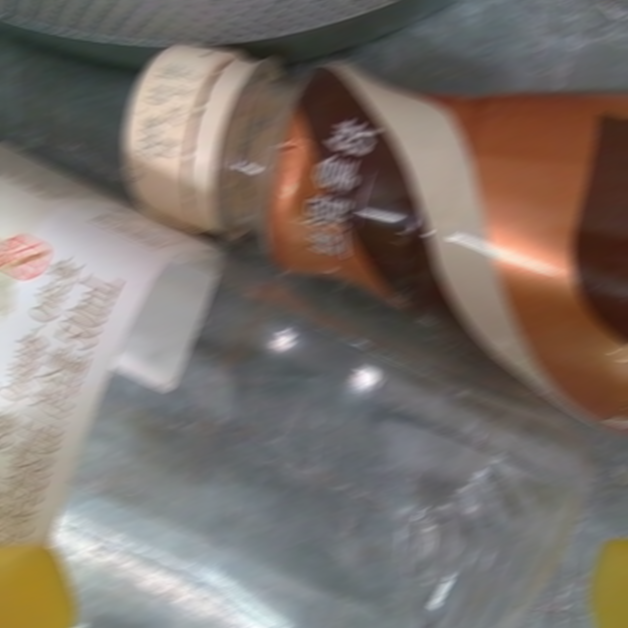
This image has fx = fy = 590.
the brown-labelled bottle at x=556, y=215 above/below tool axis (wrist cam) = 2.1 inches up
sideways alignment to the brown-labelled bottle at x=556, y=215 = 1.3 inches to the right
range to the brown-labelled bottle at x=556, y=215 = 3.2 inches
